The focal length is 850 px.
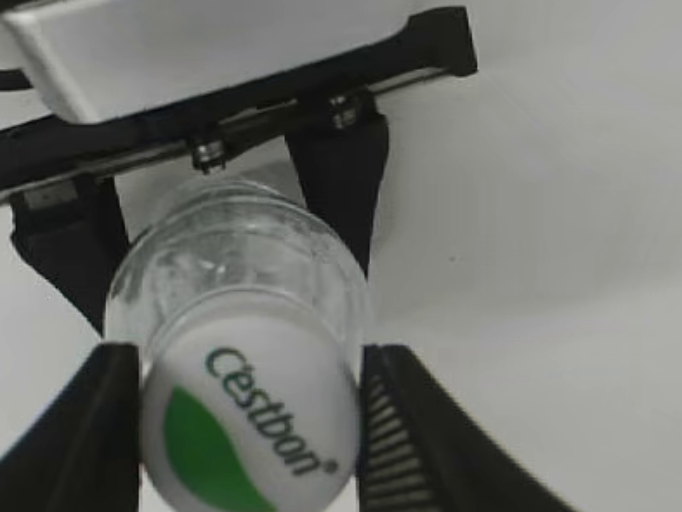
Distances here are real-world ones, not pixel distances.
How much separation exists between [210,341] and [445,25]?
6.42 inches

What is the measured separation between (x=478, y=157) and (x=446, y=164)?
0.012m

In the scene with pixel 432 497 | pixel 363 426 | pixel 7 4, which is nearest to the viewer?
pixel 432 497

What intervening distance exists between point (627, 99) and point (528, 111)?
0.119 ft

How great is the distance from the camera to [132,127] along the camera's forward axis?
21.6cm

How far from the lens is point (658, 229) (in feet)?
1.094

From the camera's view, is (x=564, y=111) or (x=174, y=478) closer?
(x=174, y=478)

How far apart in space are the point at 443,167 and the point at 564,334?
0.079 meters

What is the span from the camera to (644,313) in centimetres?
33.7

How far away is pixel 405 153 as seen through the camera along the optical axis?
320 millimetres

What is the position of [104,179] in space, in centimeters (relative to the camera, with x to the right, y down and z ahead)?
(-7.3, -2.4, 25.9)

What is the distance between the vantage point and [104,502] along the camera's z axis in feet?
0.310

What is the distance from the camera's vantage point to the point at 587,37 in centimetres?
32.2

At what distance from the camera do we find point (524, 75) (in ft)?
1.056

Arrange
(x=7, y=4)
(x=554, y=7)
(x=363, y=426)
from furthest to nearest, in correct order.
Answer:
(x=554, y=7) → (x=7, y=4) → (x=363, y=426)

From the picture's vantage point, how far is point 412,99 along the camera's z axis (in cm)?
31.8

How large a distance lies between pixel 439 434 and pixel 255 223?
0.100 metres

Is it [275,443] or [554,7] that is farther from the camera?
[554,7]

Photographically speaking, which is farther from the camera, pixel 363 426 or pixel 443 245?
pixel 443 245

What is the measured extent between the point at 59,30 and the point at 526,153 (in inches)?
8.45

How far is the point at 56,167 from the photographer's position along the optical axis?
0.237 meters

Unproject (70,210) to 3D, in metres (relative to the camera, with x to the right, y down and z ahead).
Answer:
(-0.078, -0.013, 0.239)

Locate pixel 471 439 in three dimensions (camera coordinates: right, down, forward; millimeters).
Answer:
(14, 20, 94)
